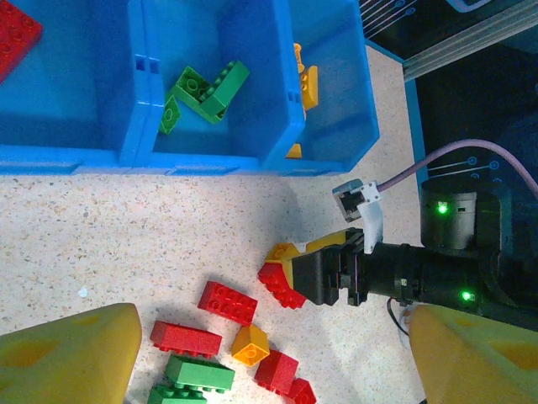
(1) On which side, left or right, of the fingers is the green brick seen at 165,391?
Solution: left
(2) How far is the green lego seen at 191,374 laterally from where the fingertips are? (Unit: cm) Use signs: + is right.
Solution: -7.9
(3) Quick check: fingertips to the green brick seen at 165,391, along the approach axis, how far? (Unit: cm)
Solution: 12.1
(4) Estimate the vertical offset, in the end effector's frame, from the end-effector axis to the yellow brick seen at 250,344. (Unit: cm) Positive means down.
Solution: 23.4
(5) Determine the axial distance between the fingertips and the yellow brick seen at 250,344. (Unit: cm)
Solution: 18.4
(6) What's the forward offset of the green lego seen at 191,374 from the fingertips along the tool axis? (Unit: cm)
Solution: 13.6
(7) What is the vertical displacement of the green lego seen at 191,374 from the gripper axis in the tool frame? (Unit: cm) Count down as positive.
Solution: 22.0
(8) Which one, up or down in the camera frame, makes the tool point straight at the green brick seen at 165,391?
Solution: down
